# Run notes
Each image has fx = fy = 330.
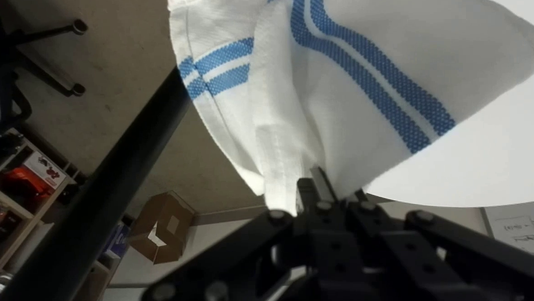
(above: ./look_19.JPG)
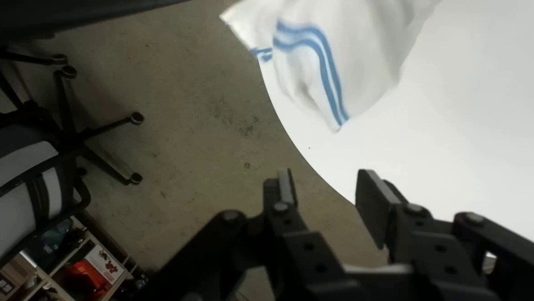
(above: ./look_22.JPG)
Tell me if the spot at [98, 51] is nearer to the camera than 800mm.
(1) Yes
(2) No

2

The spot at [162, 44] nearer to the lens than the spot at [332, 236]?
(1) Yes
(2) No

1

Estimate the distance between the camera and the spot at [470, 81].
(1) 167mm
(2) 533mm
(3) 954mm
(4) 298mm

2

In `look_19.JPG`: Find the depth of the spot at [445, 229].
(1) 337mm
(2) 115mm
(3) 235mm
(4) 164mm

2

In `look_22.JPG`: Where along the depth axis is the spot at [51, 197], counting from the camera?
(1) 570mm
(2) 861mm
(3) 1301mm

3

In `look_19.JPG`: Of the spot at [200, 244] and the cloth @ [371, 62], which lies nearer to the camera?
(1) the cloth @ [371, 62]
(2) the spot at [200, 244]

1

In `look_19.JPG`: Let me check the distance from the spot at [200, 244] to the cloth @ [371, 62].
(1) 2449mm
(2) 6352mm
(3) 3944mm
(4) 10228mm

1

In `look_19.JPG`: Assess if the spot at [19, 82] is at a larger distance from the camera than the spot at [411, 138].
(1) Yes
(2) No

1

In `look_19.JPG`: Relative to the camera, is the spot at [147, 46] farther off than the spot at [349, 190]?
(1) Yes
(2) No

1

